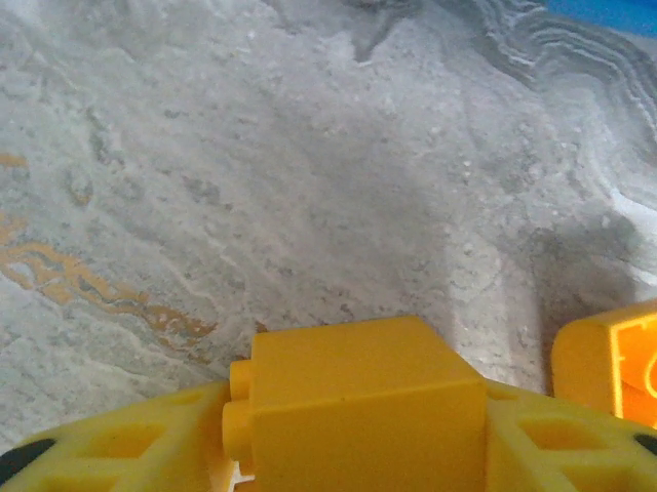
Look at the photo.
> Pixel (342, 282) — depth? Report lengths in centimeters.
9.2 centimeters
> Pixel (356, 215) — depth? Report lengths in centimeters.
9.0 centimeters
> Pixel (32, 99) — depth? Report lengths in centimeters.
7.5 centimeters
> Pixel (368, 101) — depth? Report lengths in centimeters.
8.6 centimeters
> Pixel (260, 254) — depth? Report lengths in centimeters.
8.7 centimeters
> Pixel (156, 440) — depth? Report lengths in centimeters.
6.4 centimeters
